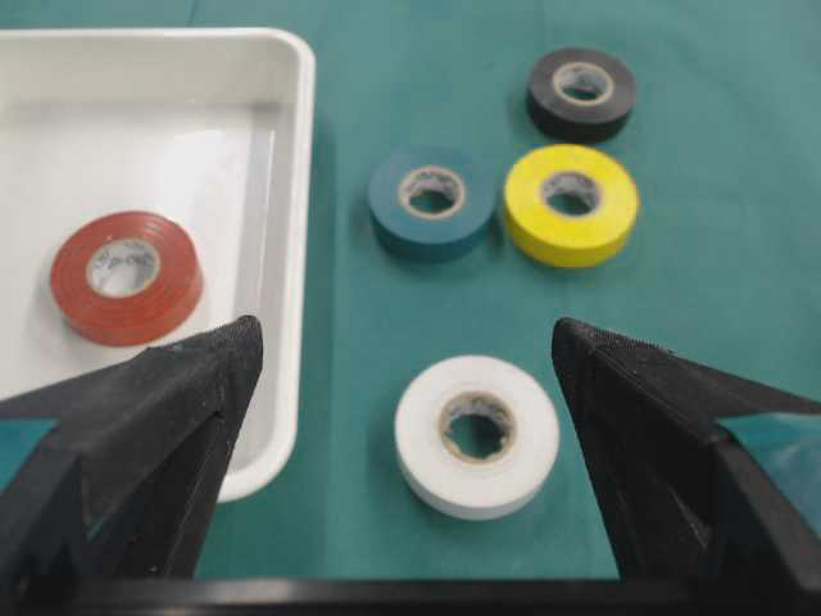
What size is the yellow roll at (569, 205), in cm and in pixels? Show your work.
True span ≈ 7.4 cm
Edge pixels: (506, 205), (638, 205)
Span in the image = 638 - 506 = 132 px
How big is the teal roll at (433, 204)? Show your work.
True span ≈ 6.9 cm
Edge pixels: (370, 204), (493, 204)
Span in the image = 493 - 370 = 123 px
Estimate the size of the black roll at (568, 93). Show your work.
True span ≈ 6.5 cm
Edge pixels: (529, 89), (634, 102)
Span in the image = √((634 - 529)² + (102 - 89)²) = 106 px
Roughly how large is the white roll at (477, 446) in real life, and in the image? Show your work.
True span ≈ 8.0 cm
Edge pixels: (477, 356), (477, 519)
Span in the image = 519 - 356 = 163 px
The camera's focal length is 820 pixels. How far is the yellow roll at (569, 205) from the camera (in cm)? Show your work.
Distance = focal length × true span / span in the image = 820 × 7.4 / 132 = 46.0 cm
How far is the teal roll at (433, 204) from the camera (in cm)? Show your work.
Distance = focal length × true span / span in the image = 820 × 6.9 / 123 = 46.0 cm
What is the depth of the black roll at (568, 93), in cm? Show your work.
Distance = focal length × true span / span in the image = 820 × 6.5 / 106 = 50.3 cm
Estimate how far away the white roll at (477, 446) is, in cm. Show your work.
Distance = focal length × true span / span in the image = 820 × 8.0 / 163 = 40.2 cm
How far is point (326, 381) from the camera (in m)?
0.425
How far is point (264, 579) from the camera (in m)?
0.371
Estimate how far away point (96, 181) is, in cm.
49.4
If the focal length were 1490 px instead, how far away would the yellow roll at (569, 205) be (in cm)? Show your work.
Distance = focal length × true span / span in the image = 1490 × 7.4 / 132 = 83.5 cm
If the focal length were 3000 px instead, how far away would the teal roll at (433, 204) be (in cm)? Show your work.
Distance = focal length × true span / span in the image = 3000 × 6.9 / 123 = 168.3 cm
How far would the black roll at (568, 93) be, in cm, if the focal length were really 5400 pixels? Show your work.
Distance = focal length × true span / span in the image = 5400 × 6.5 / 106 = 331.1 cm
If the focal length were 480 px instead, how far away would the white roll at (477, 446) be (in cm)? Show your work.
Distance = focal length × true span / span in the image = 480 × 8.0 / 163 = 23.6 cm
